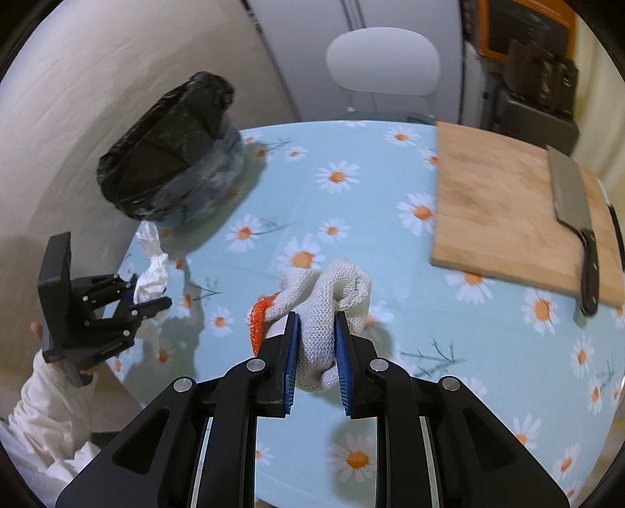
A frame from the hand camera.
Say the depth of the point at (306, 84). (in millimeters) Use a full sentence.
The point at (306, 84) is at a depth of 1130 millimeters.
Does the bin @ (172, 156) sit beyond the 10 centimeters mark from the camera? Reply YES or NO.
YES
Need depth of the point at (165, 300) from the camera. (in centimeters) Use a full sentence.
The estimated depth of the point at (165, 300) from the camera is 23.5 centimeters.
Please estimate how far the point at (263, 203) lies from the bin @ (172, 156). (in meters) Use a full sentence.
The 3D distance between the point at (263, 203) and the bin @ (172, 156) comes to 0.155 meters.
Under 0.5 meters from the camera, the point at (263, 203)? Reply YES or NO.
YES
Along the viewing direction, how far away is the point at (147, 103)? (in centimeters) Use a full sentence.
From the viewpoint of this photo, the point at (147, 103) is 41.0 centimeters away.
